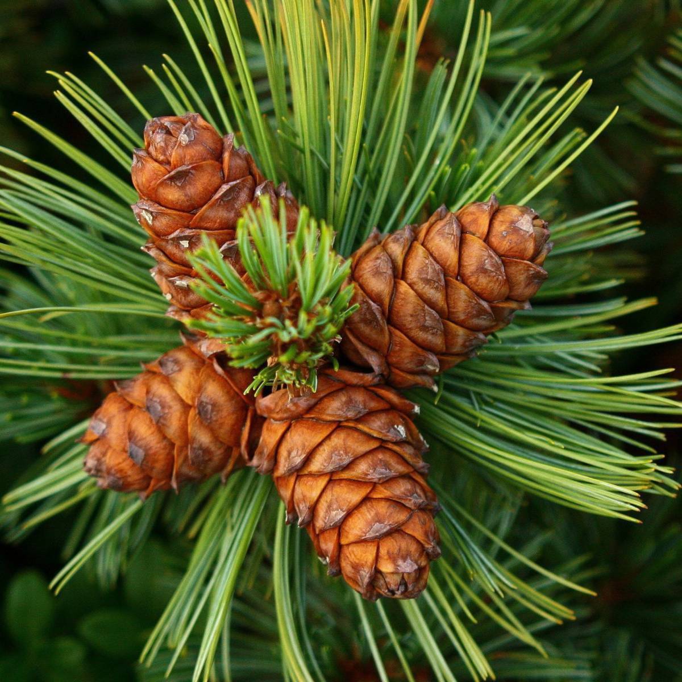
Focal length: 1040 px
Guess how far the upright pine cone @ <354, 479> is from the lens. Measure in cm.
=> Its depth is about 23.7 centimeters.
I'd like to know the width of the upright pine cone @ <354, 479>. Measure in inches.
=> I'd say 1.4 inches.
